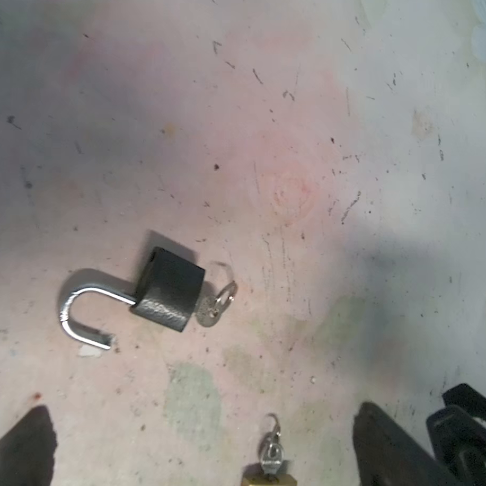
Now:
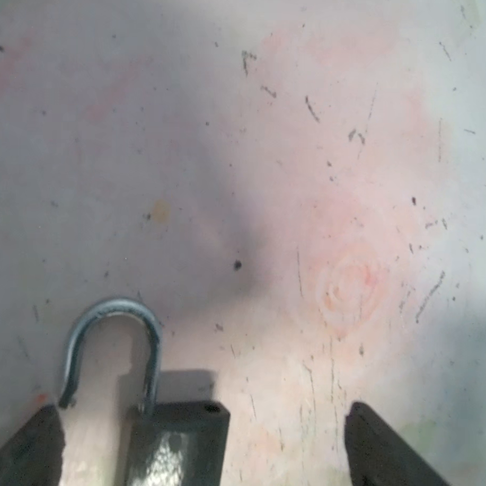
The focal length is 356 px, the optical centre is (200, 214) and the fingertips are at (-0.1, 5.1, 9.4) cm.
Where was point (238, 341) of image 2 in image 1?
[219, 214]
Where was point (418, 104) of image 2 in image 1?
[330, 77]
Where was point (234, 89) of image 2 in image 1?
[209, 62]
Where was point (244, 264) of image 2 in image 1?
[220, 167]
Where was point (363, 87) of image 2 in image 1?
[291, 65]
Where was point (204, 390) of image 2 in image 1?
[199, 242]
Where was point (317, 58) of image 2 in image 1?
[259, 46]
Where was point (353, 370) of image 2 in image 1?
[297, 249]
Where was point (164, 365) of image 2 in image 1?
[174, 222]
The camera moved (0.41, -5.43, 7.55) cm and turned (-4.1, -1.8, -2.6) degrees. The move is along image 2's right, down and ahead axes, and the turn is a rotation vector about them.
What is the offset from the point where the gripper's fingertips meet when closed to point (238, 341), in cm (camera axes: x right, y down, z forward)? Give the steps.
In image 1: (219, 214)
Lens distortion: small
Without the rotation = (219, 214) rotated by (4.1, 1.8, 2.6) degrees = (231, 190)
Disparity in y = 190 - 341 = -151 px
Pixels from centre = 190 - 214 = -24 px
Depth = (focal length * move down - pixels from centre * move ahead) / disparity = (356 * (-5.43) - (-24) * 7.55) / (-151) = (-1933.08 - (-181.2)) / (-151) = -1751.88 / (-151) = 11.6 cm
Right of the camera ≈ 1.2 cm
Down from the camera ≈ 3.8 cm
Offset = (right, down, depth) - fingertips = (1.2, 3.8, 11.6) - (-0.1, 5.1, 9.4) = (1.3, -1.3, 2.2) cm
Is that point where the fingertips would close? no
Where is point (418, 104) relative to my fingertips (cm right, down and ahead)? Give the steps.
In image 1: (330, 77)
Lens distortion: small
Without the rotation = (330, 77) rotated by (4.1, 1.8, 2.6) degrees = (354, 52)
Disparity in x = 354 - 418 = -64 px
Pixels from centre = 354 - 200 = 154 px
Depth = (focal length * move right - pixels from centre * move ahead) / disparity = (356 * 0.41 - 154 * 7.55) / (-64) = (145.96 - 1162.7) / (-64) = -1016.74 / (-64) = 15.9 cm
Right of the camera ≈ 9.8 cm
Down from the camera ≈ -4.6 cm
Offset = (right, down, depth) - fingertips = (9.8, -4.6, 15.9) - (-0.1, 5.1, 9.4) = (9.9, -9.7, 6.5) cm
Is that point where the fingertips would close? no
